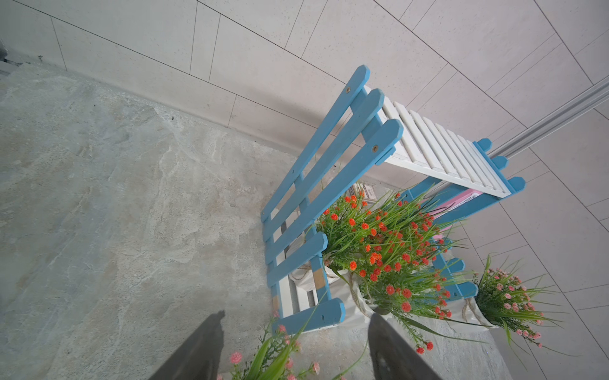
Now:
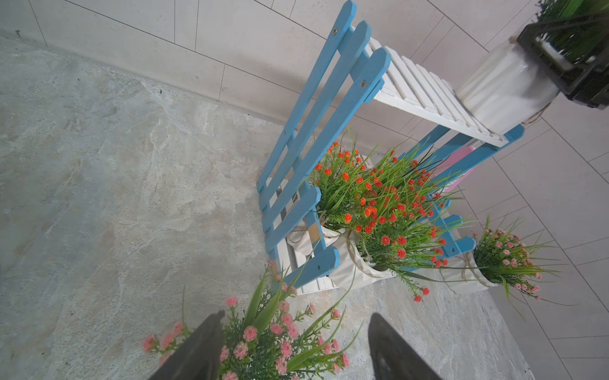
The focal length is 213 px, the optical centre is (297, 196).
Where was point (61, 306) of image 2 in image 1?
[58, 344]
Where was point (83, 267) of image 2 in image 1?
[84, 301]
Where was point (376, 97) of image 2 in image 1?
[387, 160]
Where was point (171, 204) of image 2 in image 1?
[176, 234]
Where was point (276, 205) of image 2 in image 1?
[280, 240]
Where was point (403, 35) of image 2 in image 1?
[409, 77]
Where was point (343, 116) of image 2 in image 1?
[353, 172]
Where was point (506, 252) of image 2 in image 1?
[507, 295]
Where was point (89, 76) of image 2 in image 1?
[105, 102]
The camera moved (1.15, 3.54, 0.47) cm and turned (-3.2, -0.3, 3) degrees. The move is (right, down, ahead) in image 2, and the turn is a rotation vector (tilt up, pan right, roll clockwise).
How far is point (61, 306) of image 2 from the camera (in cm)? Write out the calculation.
Match in image 1: (58, 344)
Lens distortion: small, but non-square pixels can throw off triangulation
Depth by eye ≈ 22.7 cm
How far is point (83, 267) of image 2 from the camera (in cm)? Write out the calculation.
Match in image 1: (84, 301)
Lens distortion: small, but non-square pixels can throw off triangulation
Depth by eye ≈ 25.0 cm
